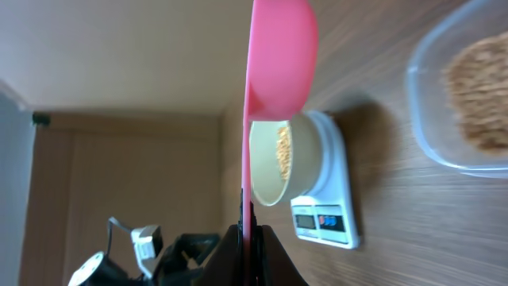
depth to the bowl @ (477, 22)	182mm
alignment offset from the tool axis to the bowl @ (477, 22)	right: 160mm, then up: 73mm
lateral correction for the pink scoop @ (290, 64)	right
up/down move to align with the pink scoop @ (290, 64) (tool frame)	up: 55mm
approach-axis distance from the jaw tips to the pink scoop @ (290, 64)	45mm
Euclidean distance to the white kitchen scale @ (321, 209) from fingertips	342mm
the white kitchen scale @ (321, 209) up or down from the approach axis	down
